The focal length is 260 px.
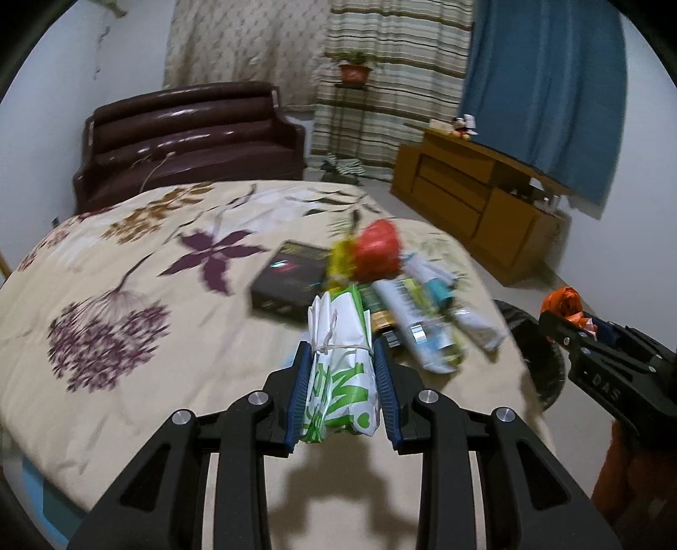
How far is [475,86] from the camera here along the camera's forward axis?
1.490 m

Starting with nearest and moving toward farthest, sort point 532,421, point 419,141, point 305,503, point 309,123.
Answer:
point 305,503
point 532,421
point 419,141
point 309,123

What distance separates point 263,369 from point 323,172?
257.8 cm

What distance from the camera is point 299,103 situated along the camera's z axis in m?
2.152

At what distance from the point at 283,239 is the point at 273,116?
93.34 inches

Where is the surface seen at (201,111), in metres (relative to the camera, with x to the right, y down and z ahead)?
(-1.231, -1.503, 1.639)

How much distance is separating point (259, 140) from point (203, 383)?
2.411 metres

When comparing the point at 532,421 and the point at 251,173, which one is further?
the point at 251,173

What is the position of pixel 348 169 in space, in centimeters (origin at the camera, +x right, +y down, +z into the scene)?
(4.8, -103.9, 218.6)

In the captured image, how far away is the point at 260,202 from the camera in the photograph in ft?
1.384

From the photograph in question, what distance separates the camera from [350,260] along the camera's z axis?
259 millimetres

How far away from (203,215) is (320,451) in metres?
0.341

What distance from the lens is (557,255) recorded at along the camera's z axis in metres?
1.363

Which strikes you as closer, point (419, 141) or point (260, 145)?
point (260, 145)

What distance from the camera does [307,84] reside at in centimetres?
203.1

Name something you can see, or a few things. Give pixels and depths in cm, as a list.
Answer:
- floral bedspread (127, 262): 23.7 cm

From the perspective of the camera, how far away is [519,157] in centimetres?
142.1

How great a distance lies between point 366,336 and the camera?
12.0cm
